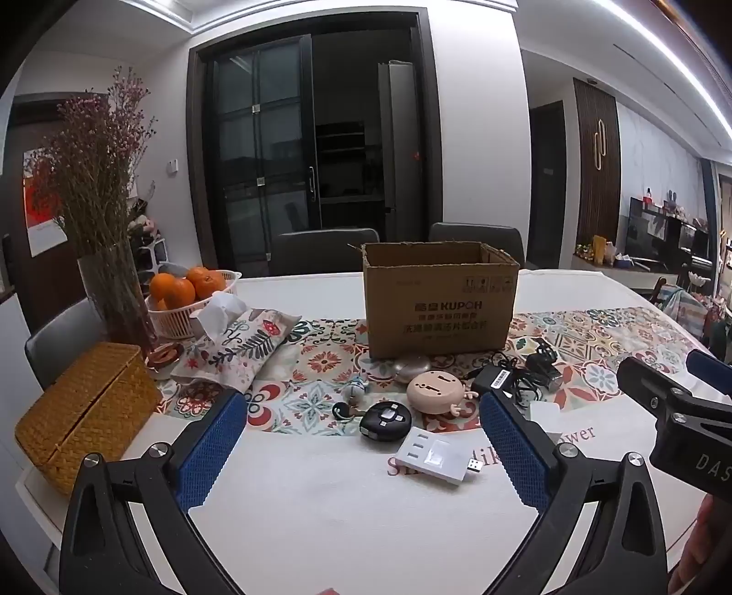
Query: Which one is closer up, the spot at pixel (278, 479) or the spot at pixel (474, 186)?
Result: the spot at pixel (278, 479)
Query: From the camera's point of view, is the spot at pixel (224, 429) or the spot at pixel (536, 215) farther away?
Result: the spot at pixel (536, 215)
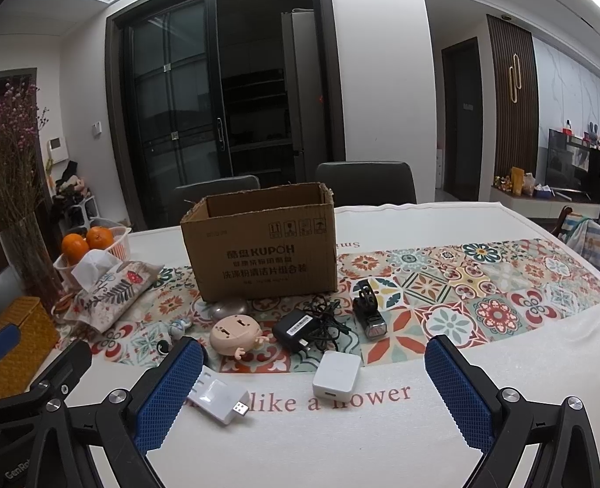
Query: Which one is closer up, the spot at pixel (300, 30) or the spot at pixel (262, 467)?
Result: the spot at pixel (262, 467)
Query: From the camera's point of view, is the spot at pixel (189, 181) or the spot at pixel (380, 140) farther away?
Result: the spot at pixel (189, 181)
